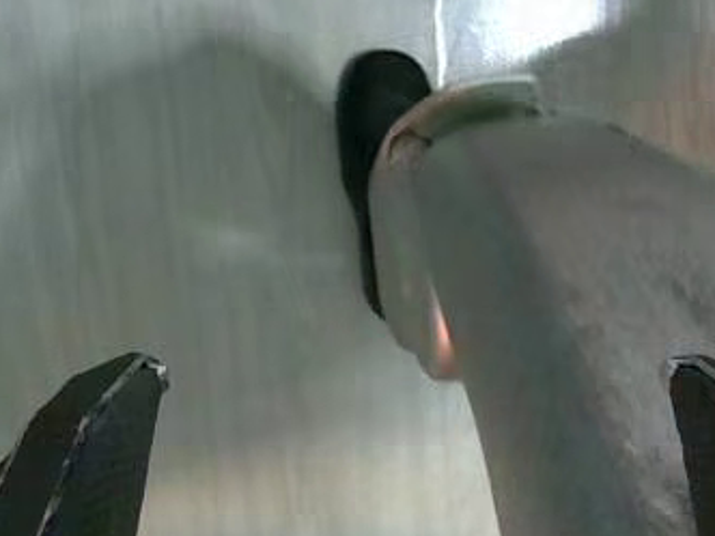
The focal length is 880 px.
pixel 528,5 distance from viewpoint:
0.579 metres
distance from camera to pixel 586,339:
0.137 metres
pixel 255,48 to pixel 606,61 straight line:
0.237 metres
